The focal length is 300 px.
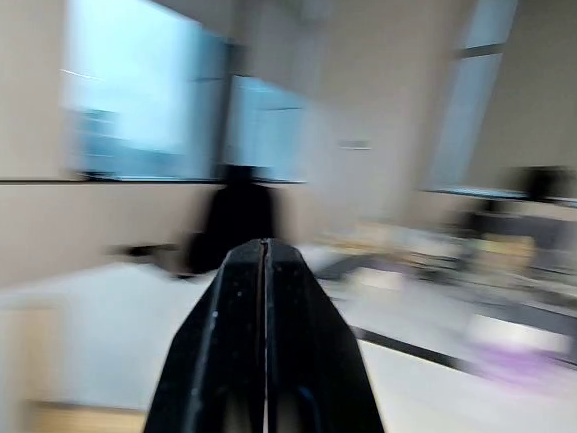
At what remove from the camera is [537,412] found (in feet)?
1.628

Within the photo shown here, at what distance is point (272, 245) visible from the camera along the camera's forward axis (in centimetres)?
8.4

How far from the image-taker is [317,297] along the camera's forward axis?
6.7cm

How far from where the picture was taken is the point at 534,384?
56.6 centimetres

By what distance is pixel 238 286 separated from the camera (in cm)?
6.8
